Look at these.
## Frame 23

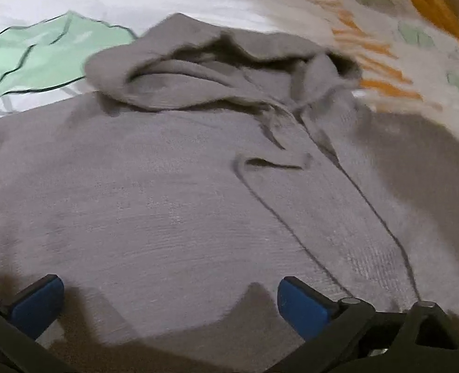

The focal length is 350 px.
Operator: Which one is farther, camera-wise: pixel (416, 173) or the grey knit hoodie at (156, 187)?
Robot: pixel (416, 173)
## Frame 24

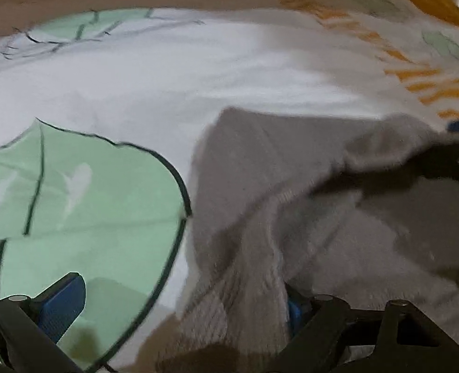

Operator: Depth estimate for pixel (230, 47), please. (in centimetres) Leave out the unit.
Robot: 38
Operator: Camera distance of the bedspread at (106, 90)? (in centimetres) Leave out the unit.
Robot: 31
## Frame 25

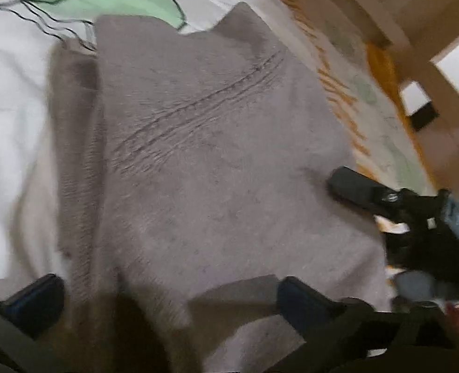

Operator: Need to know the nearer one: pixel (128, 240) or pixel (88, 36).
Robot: pixel (128, 240)
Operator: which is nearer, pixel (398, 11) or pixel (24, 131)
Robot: pixel (24, 131)
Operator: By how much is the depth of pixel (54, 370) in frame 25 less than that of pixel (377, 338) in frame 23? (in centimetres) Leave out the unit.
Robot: 3
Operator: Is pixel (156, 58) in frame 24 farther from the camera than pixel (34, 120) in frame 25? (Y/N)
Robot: Y
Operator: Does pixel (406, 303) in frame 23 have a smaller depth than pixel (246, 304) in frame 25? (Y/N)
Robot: N
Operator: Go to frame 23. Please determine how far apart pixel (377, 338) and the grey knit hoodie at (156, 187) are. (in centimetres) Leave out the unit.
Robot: 13
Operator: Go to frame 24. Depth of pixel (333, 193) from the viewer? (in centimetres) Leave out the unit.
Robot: 18
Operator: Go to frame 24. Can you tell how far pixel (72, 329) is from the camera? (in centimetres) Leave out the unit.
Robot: 13
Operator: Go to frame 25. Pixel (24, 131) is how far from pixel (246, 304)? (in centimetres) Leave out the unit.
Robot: 12
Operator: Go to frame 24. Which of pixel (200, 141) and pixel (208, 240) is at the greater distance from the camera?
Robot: pixel (200, 141)
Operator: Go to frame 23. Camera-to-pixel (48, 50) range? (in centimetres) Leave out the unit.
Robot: 30
